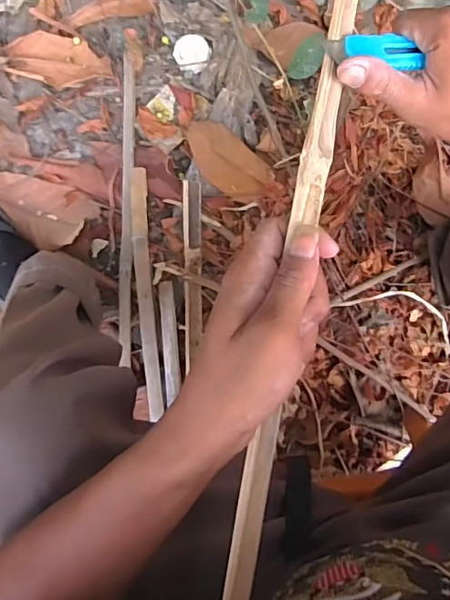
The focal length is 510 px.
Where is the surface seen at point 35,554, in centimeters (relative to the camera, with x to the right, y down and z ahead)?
(-10.3, 13.7, 32.6)

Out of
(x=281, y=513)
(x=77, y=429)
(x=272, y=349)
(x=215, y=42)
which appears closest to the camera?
(x=272, y=349)

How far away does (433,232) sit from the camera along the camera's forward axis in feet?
2.445

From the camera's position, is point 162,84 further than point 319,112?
Yes

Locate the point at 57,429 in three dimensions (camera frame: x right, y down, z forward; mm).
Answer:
(-113, 85, 389)

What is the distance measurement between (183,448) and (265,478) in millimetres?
62

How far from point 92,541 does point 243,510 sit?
80 mm

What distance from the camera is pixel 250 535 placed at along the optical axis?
30.9cm

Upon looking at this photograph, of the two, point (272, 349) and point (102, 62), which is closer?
point (272, 349)

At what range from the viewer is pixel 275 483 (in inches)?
20.44

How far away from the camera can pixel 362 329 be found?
2.515 ft

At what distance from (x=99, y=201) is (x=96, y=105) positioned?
0.493 feet

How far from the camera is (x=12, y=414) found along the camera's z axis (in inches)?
15.09

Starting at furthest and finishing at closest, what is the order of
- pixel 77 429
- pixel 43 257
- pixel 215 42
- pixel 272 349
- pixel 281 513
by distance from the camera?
1. pixel 215 42
2. pixel 43 257
3. pixel 281 513
4. pixel 77 429
5. pixel 272 349

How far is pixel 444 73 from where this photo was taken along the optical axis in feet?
0.870

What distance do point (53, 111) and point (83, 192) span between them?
138mm

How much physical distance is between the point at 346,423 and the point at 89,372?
481mm

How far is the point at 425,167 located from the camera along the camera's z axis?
74.8 centimetres

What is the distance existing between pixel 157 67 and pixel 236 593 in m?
0.723

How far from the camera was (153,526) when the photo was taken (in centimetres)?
30.8

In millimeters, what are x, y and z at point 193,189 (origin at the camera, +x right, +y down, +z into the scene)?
(-42, -160, 714)

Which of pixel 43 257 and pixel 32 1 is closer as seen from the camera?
pixel 43 257

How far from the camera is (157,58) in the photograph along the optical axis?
78.5 cm
